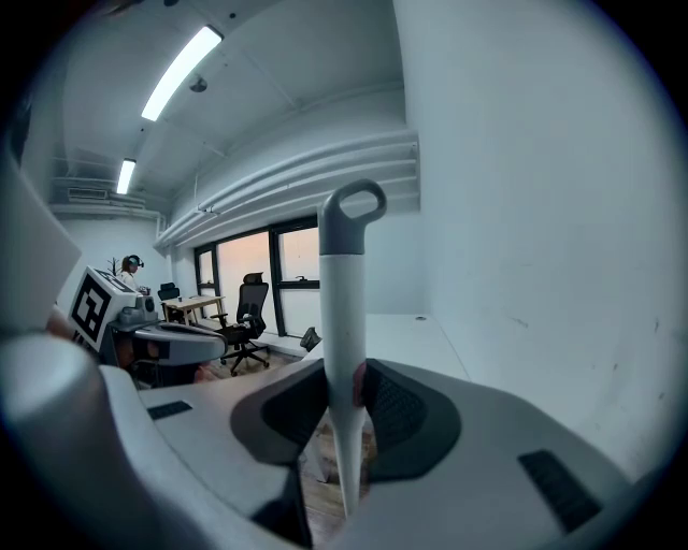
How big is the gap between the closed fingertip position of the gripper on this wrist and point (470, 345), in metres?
0.54

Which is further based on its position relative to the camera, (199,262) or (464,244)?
(199,262)

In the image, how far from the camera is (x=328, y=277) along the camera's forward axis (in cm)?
8.2

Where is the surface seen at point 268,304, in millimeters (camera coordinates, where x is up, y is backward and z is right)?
(-426, -2385, -1207)

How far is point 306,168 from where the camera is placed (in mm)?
1327

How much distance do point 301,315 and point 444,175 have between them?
7.221ft

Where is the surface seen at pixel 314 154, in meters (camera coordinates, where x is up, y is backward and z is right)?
(0.995, -1.114, -0.250)

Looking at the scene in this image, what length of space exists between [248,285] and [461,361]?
2.39 meters

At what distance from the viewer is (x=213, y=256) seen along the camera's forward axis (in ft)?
8.94

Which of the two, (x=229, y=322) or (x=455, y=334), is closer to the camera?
(x=455, y=334)

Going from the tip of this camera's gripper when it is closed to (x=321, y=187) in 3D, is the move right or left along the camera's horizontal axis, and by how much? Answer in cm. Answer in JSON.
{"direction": "left", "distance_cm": 25.4}

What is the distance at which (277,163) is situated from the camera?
121.8 cm

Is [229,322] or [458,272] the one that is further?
[229,322]

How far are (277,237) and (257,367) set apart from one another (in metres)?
1.78

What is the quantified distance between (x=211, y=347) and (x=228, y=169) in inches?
122.77

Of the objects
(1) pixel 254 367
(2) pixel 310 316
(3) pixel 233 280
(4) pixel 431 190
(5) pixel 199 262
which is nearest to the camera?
(4) pixel 431 190

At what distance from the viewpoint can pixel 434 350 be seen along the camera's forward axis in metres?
0.59

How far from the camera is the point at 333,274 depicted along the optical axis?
8.1cm

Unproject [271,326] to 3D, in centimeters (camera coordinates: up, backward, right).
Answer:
(-78.1, -241.8, -118.6)

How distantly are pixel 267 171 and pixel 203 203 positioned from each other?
1.13 m

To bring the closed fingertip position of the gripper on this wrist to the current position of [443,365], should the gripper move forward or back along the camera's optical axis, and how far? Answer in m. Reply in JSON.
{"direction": "forward", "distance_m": 0.376}

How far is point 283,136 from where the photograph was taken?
165.7cm

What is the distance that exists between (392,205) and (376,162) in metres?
0.43

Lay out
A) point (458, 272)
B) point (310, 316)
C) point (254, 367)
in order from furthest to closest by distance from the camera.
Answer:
point (310, 316), point (254, 367), point (458, 272)

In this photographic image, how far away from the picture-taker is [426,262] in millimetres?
1275

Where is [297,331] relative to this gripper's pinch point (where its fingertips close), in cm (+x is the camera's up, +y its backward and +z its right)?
(-75.3, -219.4, -71.0)

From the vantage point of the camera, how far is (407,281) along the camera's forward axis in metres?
1.50
